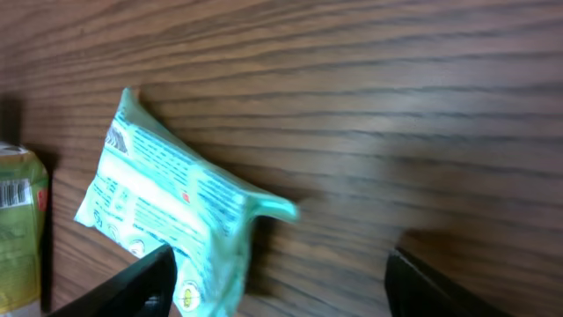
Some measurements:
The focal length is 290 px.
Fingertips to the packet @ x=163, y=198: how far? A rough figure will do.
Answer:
about 0.07 m
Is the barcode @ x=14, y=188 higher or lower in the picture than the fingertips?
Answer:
higher
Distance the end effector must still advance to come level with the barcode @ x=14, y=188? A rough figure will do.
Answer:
about 0.09 m
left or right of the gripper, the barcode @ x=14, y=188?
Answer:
left
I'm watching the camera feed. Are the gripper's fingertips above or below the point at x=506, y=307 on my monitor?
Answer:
above
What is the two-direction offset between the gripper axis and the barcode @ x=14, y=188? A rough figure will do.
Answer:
0.18 m left and 0.03 m down
